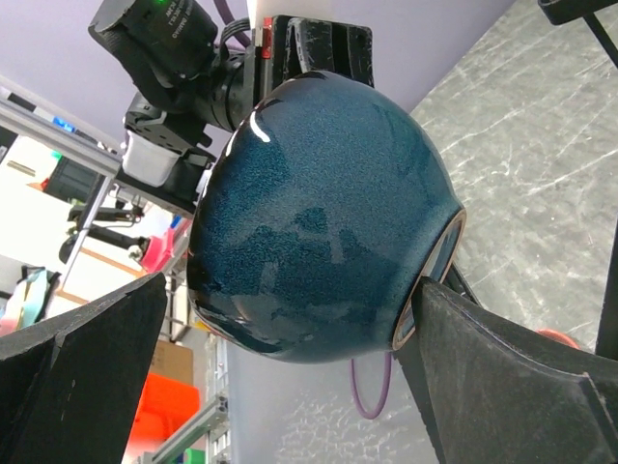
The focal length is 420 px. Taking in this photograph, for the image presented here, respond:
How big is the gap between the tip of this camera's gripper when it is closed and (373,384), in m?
0.445

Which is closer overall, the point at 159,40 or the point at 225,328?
the point at 225,328

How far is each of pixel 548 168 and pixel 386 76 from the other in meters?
0.332

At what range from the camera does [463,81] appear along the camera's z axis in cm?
66.7

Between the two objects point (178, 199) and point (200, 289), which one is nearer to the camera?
point (200, 289)

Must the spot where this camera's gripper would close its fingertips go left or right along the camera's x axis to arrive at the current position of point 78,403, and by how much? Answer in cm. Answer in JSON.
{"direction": "left", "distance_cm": 4.3}

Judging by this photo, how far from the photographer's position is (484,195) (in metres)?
0.542

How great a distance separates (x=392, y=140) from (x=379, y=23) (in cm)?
60.8

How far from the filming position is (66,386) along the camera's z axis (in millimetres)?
87

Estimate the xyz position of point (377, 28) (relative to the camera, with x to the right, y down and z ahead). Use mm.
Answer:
(108, -323, 663)

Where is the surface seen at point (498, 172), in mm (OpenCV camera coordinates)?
(243, -76, 539)

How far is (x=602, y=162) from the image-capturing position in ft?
1.443

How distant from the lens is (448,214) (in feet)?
0.456

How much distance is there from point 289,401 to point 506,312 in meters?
0.368

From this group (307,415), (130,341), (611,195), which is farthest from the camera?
(307,415)

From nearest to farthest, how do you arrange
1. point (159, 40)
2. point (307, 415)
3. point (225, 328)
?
point (225, 328)
point (159, 40)
point (307, 415)

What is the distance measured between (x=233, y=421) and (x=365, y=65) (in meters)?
0.699

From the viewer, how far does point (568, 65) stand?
52.4 cm

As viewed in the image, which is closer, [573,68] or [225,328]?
[225,328]

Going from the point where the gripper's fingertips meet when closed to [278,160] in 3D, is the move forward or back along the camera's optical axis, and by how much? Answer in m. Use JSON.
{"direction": "back", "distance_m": 0.023}

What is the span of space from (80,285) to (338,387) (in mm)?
2871

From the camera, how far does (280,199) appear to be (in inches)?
4.92

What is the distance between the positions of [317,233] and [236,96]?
0.166 metres

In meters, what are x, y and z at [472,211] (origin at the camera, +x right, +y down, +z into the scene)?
(0.212, -0.027, 0.545)

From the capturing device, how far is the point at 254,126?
13.2 centimetres

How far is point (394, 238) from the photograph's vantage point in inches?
5.10

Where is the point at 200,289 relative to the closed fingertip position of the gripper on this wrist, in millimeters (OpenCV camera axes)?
(-28, 1, -13)
